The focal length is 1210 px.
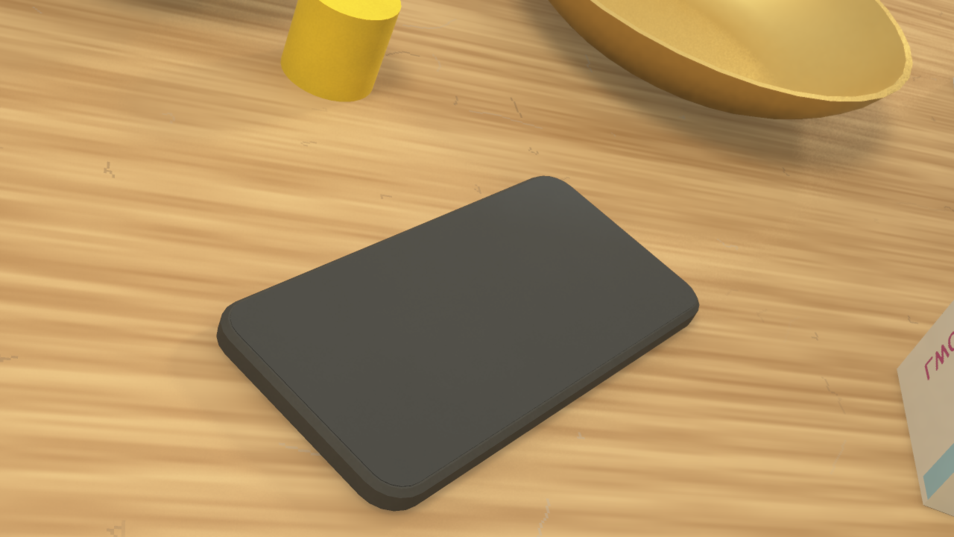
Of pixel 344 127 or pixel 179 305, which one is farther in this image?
pixel 344 127

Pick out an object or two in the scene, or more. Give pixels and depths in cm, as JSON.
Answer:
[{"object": "cylinder", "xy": [338, 46], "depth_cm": 38.2}]

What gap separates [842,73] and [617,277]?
0.672 feet

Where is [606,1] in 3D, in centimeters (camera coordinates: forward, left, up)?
(51.5, -5.5, 11.4)

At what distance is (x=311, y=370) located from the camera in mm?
292

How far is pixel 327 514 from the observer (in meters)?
0.273

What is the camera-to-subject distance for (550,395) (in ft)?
1.033

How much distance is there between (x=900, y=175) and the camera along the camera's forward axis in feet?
1.639

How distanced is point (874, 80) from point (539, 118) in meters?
0.154

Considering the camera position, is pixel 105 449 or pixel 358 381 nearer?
pixel 105 449

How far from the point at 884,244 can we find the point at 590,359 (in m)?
0.175

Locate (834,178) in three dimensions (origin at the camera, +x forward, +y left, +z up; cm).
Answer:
(47.7, -14.1, 3.6)

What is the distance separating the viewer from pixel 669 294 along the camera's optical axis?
0.367m

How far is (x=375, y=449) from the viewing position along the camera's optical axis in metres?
0.281

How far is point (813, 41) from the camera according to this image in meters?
0.535

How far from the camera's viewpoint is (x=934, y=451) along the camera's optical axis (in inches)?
13.83

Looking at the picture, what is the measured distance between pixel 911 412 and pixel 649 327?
91 mm
